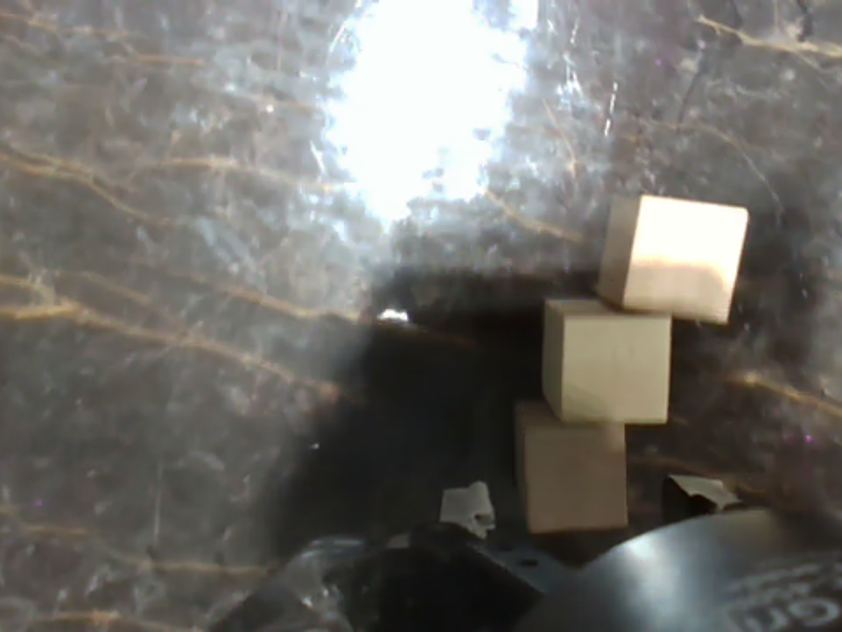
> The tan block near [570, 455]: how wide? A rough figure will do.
3 cm.
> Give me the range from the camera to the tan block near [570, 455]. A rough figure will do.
22 cm.
